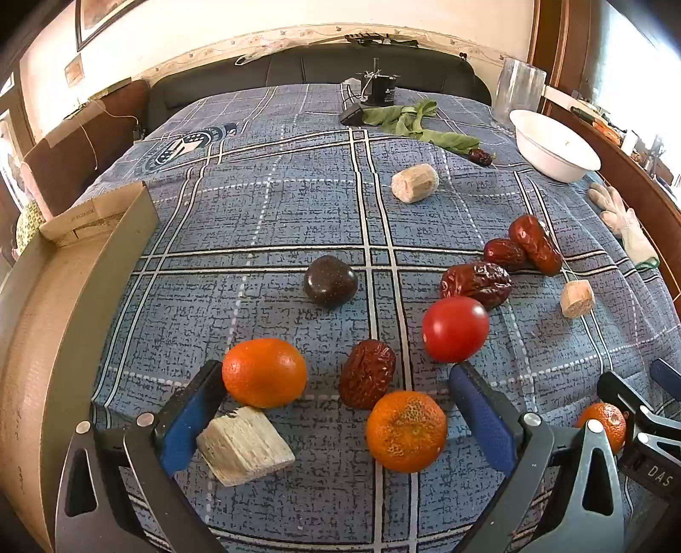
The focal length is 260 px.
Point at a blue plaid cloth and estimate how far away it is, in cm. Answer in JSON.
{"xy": [258, 183], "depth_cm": 19.4}
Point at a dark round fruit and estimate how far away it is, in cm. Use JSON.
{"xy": [330, 285], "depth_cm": 12.5}
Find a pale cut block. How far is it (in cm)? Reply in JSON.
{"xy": [242, 448], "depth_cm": 6.9}
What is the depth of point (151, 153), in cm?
28.0
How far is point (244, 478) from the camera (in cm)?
6.6
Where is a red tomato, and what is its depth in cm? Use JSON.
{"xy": [457, 321], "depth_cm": 10.0}
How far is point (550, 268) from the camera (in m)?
0.13
